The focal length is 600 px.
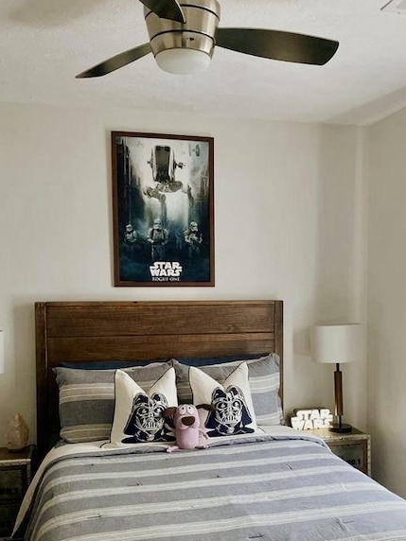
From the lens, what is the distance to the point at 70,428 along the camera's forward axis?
332cm

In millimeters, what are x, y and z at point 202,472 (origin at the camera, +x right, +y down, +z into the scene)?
(-5, 935, 2731)

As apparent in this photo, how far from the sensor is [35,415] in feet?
12.3

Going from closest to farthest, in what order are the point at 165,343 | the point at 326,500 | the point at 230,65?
1. the point at 326,500
2. the point at 230,65
3. the point at 165,343

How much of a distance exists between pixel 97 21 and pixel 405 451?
2963 millimetres

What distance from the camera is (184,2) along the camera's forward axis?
2.21 m

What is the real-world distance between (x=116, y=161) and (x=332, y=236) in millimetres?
1558

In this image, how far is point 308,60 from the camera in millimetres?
2338

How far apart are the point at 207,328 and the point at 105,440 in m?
1.03

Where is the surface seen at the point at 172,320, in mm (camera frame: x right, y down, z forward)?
(-194, 323, 3896)

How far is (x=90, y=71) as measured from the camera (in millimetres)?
2542

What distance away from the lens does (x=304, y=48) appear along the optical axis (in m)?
2.26

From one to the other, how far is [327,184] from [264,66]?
50.9 inches

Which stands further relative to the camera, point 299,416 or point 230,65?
point 299,416

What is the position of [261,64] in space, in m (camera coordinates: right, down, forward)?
(0.30, -1.04, 3.15)

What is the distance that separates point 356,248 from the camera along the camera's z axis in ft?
14.0

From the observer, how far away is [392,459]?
383 cm

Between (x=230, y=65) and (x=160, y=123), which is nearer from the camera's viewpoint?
(x=230, y=65)

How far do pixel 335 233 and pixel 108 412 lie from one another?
202cm

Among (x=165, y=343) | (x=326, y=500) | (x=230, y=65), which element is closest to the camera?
(x=326, y=500)

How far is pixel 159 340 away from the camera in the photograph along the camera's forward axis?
12.7ft

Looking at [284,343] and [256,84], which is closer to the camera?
[256,84]

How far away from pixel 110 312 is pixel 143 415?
87 centimetres
